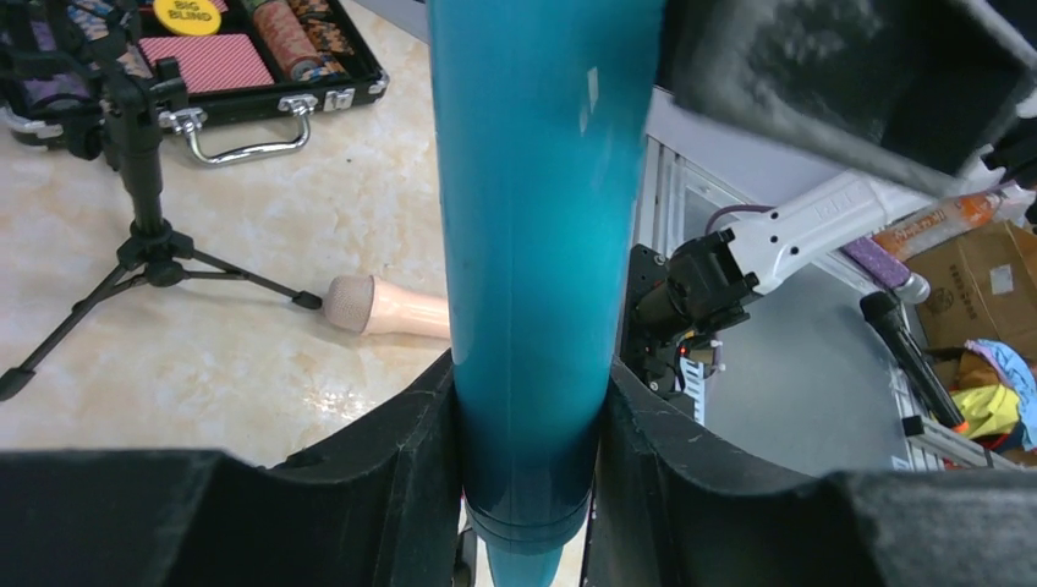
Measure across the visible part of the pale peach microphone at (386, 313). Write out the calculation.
True span ≈ 4.1 cm
Endpoints: (385, 333), (388, 283)
Span in the image = √((388 - 385)² + (333 - 283)²) = 50 px
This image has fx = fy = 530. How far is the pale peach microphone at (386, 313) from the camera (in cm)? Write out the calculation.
Distance from the camera = focal length · true span / span in the image = 530 · 4.1 / 50 = 43.5 cm
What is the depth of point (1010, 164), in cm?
36.7
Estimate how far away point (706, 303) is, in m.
0.495
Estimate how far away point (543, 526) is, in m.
0.125
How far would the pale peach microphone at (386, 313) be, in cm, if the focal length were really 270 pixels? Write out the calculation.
Distance from the camera = focal length · true span / span in the image = 270 · 4.1 / 50 = 22.1 cm
